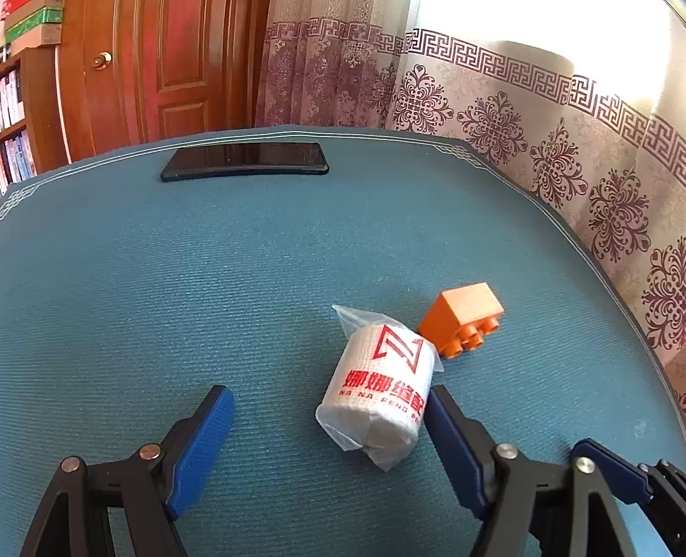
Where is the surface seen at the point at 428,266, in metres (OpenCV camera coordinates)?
(0.057, -0.009, 0.199)

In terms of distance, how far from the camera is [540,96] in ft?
1.059

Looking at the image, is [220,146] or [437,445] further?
[220,146]

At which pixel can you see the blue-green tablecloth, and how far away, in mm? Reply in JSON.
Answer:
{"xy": [186, 293], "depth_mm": 153}

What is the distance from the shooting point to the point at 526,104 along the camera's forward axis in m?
0.356

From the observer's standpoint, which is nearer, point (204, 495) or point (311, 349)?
point (204, 495)

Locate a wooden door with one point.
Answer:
(171, 56)

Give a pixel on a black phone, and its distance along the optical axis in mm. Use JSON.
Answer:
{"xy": [245, 163], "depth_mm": 267}

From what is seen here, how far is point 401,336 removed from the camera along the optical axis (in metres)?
0.107

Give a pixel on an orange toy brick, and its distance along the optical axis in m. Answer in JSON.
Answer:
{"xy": [465, 325], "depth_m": 0.126}

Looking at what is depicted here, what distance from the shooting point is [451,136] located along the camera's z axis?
1.577 ft

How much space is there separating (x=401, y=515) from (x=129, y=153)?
0.448 metres

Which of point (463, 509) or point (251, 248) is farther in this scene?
point (251, 248)

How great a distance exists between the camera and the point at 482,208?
0.945 ft

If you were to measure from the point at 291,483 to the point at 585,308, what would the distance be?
10.32 inches

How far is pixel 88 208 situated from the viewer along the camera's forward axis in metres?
0.205

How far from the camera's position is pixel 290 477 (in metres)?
0.095

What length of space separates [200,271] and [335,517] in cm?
14.9

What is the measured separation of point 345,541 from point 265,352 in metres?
0.090

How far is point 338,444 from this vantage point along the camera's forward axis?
10.8 centimetres

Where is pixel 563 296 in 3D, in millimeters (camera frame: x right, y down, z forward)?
(186, 10, 206)
